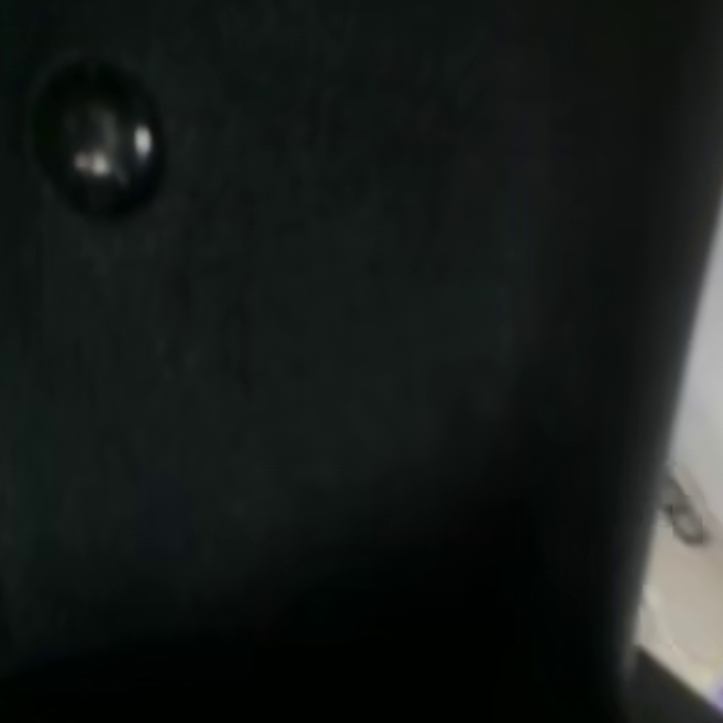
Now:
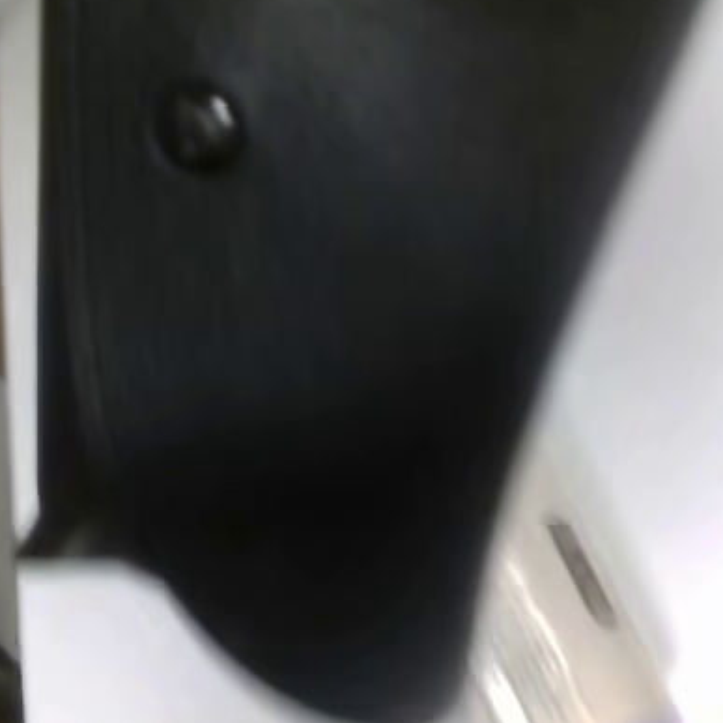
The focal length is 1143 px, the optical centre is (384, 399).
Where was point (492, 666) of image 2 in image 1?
hidden
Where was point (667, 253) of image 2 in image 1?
out of view
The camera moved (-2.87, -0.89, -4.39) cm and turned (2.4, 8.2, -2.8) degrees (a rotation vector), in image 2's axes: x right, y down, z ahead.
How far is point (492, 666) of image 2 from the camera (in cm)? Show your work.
Same point in image 1: hidden, so can't triangulate
Depth ≈ 37.8 cm
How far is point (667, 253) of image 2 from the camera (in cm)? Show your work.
Same point in image 1: out of view, so can't triangulate
Depth ≈ 40.6 cm
